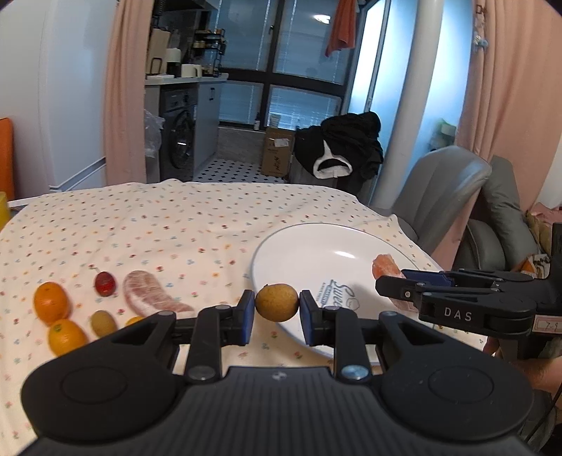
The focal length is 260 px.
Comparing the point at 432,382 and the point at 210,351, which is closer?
the point at 432,382

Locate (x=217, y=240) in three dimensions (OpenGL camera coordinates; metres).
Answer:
(-0.079, -0.008, -0.338)

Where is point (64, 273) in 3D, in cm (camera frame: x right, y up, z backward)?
(-25.5, -4.6, -23.1)

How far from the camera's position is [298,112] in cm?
254.6

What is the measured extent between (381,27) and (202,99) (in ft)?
5.04

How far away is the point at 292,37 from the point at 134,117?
1982 mm

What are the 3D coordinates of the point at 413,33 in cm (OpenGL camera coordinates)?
(66.7, 99.4, -86.7)

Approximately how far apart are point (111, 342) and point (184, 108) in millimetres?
1902

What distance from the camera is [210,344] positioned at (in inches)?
2.93

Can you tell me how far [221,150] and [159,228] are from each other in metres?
2.56

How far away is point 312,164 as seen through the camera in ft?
3.81

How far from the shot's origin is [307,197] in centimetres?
50.4

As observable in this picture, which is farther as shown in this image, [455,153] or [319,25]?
[319,25]

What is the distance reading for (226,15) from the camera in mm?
2017

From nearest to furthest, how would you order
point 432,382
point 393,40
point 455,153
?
point 432,382
point 455,153
point 393,40

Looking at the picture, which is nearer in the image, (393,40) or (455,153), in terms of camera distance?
(455,153)

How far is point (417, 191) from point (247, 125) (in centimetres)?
204.6

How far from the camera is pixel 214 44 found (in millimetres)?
2057

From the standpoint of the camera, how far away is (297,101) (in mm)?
2481

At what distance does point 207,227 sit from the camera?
36.1cm

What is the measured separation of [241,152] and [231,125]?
0.33m

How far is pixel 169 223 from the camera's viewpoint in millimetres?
357

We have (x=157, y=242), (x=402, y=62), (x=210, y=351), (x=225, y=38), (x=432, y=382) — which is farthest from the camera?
(x=225, y=38)
